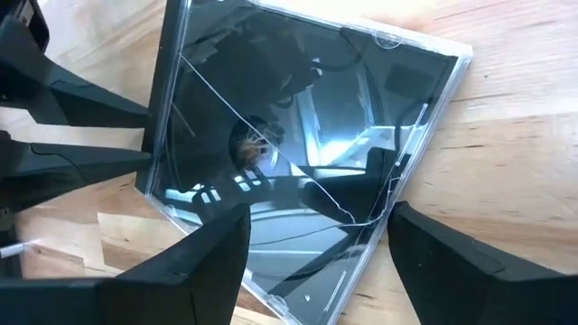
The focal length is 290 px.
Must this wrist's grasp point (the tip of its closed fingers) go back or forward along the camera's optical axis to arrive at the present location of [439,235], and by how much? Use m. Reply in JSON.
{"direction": "back", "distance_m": 0.034}

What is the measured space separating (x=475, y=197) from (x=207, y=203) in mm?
110

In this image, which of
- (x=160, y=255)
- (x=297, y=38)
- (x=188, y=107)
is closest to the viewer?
(x=160, y=255)

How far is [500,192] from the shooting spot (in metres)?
0.081

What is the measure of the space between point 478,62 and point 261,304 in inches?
4.77

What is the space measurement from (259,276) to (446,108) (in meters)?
0.097

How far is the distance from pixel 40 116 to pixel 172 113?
0.080m

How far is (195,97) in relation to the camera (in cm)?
14.0

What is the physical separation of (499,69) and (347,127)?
0.046 metres

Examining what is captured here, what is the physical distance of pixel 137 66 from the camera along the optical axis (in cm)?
16.6

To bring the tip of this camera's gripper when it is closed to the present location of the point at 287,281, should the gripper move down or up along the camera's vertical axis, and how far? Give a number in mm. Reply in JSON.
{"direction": "down", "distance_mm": 30}

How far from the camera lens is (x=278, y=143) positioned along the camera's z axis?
0.116m

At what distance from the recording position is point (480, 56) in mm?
81

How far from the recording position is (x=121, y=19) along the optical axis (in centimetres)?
17.1

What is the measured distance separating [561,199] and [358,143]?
5.6cm

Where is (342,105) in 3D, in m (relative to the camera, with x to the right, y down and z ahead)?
(0.017, -0.020, 0.102)

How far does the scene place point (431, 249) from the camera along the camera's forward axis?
77mm

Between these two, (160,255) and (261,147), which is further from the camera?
(261,147)

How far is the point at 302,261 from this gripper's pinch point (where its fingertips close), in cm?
2.2

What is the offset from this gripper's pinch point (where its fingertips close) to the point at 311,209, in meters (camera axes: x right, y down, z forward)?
(-0.004, -0.001, 0.002)

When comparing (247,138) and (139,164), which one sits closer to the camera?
(247,138)

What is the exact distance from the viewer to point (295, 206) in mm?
114

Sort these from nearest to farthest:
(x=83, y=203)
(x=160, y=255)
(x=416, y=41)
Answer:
(x=160, y=255) → (x=416, y=41) → (x=83, y=203)

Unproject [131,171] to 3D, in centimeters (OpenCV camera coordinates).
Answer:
(-9.2, 0.5, 16.3)

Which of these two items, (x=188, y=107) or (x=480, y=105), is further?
(x=188, y=107)

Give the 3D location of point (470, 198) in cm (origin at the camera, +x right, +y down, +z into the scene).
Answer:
(5.2, 1.0, 8.4)

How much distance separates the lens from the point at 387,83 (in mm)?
94
